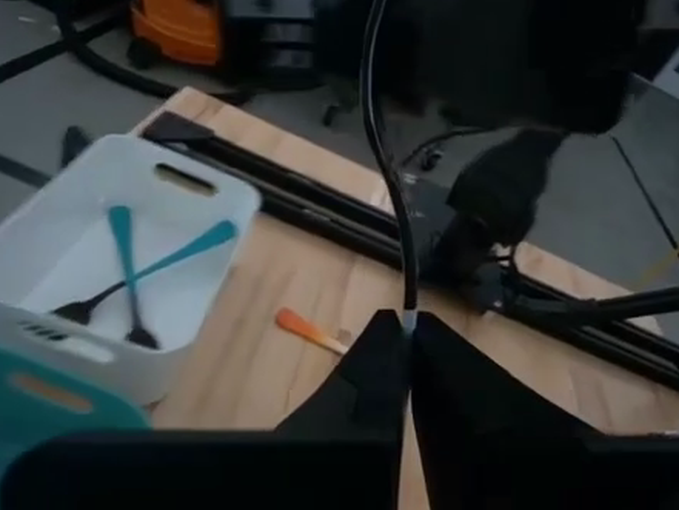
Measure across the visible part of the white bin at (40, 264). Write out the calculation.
Actual size ≈ 15.6 cm
Opposite edges: (13, 214), (211, 303)
Apparent size = sqrt((211 - 13)^2 + (303 - 214)^2) = 217 px
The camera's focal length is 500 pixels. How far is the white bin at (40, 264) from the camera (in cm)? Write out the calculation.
Depth = focal length * actual size / apparent size = 500 * 15.6 / 217 = 35.9 cm
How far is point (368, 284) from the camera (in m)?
0.543
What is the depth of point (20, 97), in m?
1.780
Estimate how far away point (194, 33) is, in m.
2.251
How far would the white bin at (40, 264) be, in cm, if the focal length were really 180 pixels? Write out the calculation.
Depth = focal length * actual size / apparent size = 180 * 15.6 / 217 = 12.9 cm
